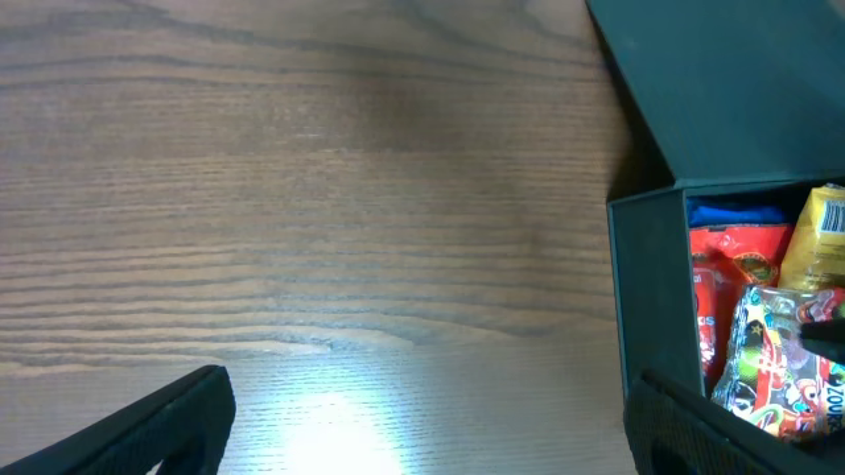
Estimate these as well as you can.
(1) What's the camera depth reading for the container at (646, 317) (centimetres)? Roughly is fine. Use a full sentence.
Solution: The z-distance from the camera to the container at (646, 317) is 30 centimeters.
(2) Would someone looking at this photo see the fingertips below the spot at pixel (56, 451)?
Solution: No.
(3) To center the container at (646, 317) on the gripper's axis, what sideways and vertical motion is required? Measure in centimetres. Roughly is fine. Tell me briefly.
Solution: Move the gripper 15 centimeters right and 11 centimeters down.
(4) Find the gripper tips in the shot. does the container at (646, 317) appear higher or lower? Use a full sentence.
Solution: The container at (646, 317) is higher in the shot.
